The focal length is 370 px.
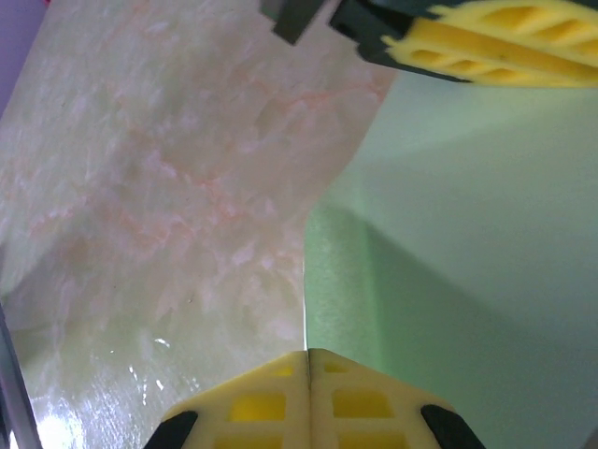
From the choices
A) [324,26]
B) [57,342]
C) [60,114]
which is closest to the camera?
[324,26]

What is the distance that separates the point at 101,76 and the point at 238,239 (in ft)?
0.767

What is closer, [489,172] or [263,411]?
[263,411]

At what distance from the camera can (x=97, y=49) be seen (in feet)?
1.051

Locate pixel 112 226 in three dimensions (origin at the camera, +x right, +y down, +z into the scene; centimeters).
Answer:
(-12.4, 0.1, 23.7)

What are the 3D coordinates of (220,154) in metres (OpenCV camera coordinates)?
(-0.042, -0.036, 0.188)

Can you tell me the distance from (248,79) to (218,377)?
14.6cm

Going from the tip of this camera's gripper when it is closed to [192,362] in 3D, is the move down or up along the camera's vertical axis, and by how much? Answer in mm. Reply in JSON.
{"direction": "down", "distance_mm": 27}

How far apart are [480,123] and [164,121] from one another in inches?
7.27

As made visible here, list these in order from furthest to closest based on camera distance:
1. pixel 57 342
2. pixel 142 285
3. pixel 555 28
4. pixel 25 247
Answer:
1. pixel 25 247
2. pixel 57 342
3. pixel 142 285
4. pixel 555 28

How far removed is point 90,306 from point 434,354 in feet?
0.709

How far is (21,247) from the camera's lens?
32.5cm

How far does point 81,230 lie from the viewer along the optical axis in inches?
10.31

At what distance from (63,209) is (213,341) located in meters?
0.208

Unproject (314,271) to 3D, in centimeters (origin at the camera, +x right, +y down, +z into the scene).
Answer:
(0.5, 1.8, 14.0)

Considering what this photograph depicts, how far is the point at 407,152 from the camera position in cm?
12.8

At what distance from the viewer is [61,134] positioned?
32.8 centimetres

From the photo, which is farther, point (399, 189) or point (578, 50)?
point (399, 189)

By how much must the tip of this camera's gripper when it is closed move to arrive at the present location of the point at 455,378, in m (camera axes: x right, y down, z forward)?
(0.043, 0.008, 0.012)

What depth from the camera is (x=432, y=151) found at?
0.403ft

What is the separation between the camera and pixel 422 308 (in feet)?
0.375

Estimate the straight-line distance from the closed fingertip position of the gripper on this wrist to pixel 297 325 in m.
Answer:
0.047

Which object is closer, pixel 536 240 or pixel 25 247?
pixel 536 240

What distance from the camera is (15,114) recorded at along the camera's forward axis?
42.6 cm

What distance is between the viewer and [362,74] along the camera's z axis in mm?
147

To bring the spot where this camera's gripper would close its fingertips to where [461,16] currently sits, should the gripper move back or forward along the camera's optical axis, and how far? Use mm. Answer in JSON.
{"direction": "back", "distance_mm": 25}
